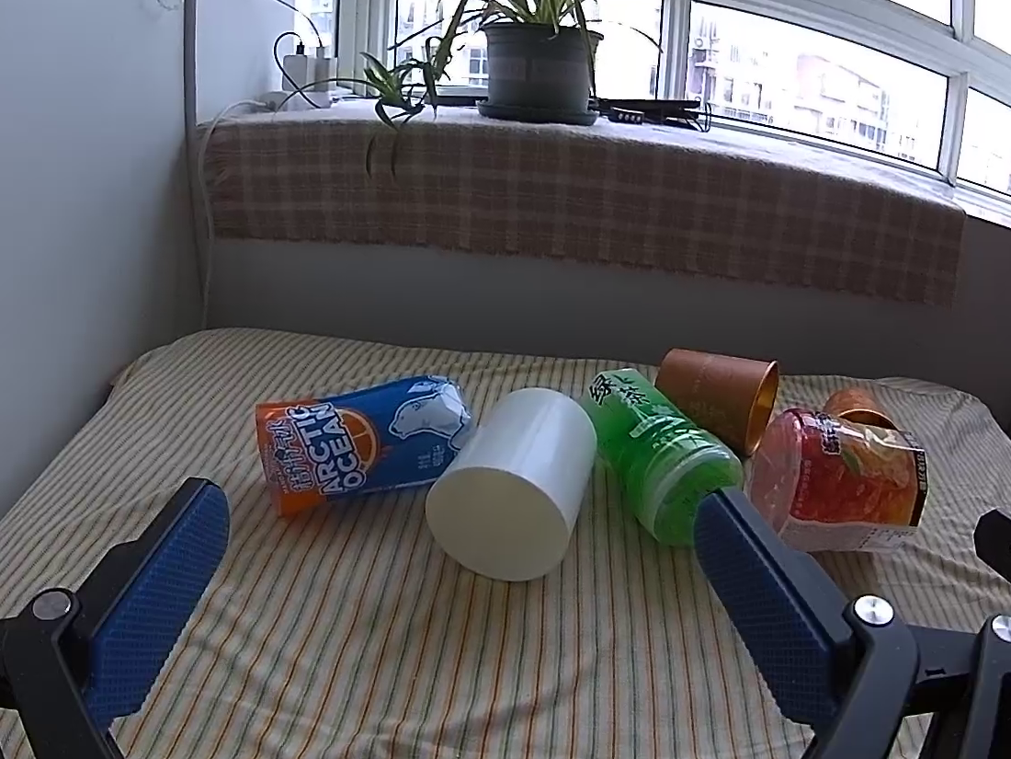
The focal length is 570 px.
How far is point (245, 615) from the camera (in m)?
0.239
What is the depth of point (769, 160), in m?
0.510
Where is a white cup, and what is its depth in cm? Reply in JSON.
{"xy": [515, 487], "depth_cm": 24.8}
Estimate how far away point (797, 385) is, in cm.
46.5
